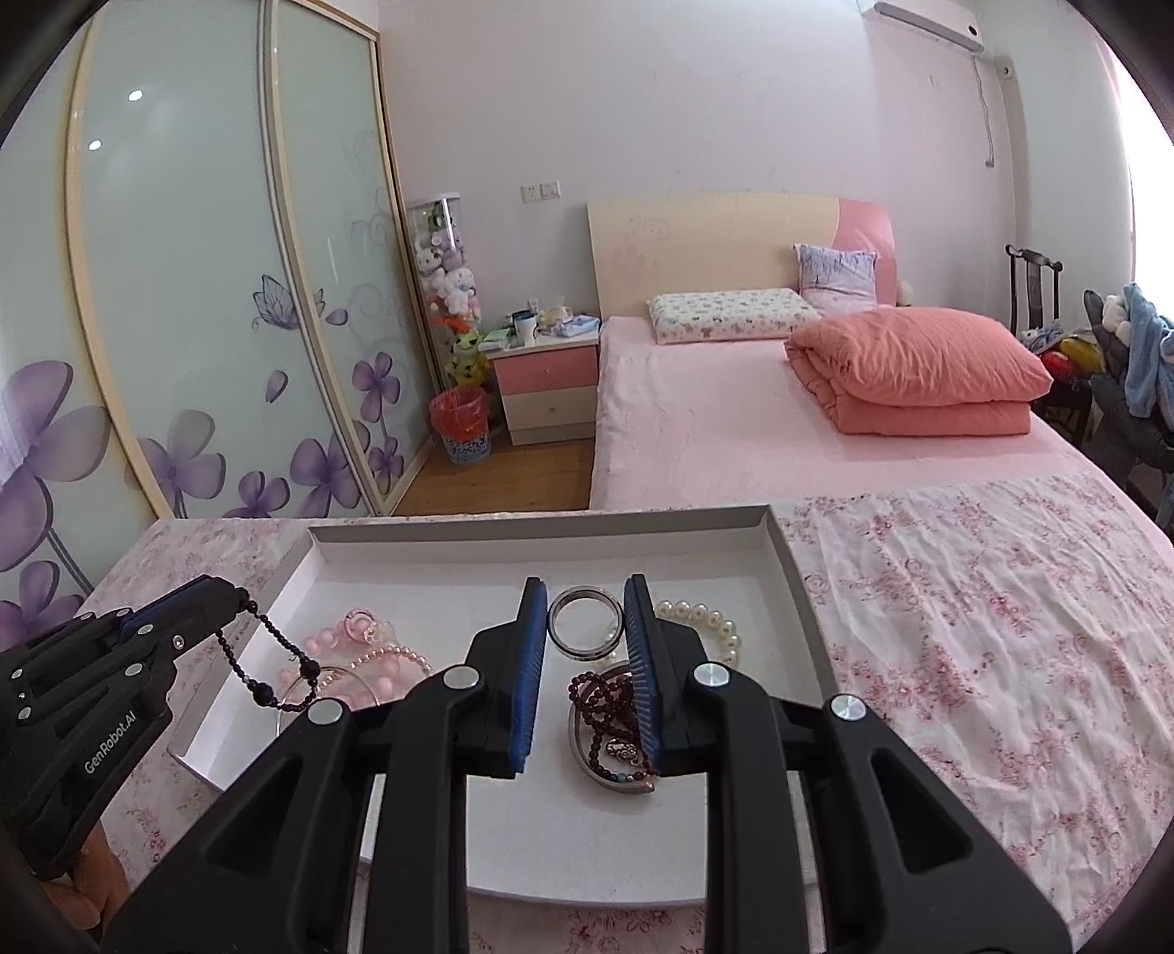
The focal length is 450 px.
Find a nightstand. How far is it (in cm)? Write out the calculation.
Location: (548, 382)
Edges: (541, 336), (551, 441)
Apparent span = √((551 − 541)² + (441 − 336)²) = 105 px
True span ≈ 46.0 cm
Distance = focal length × true span ÷ apparent span = 450 × 46.0 ÷ 105 = 197.1 cm
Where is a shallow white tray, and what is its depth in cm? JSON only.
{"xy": [548, 836], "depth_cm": 13.9}
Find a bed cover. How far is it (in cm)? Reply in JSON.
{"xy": [952, 604], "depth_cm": 19.4}
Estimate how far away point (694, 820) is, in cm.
13.8
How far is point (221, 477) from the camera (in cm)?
88.7
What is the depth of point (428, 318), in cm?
194.3
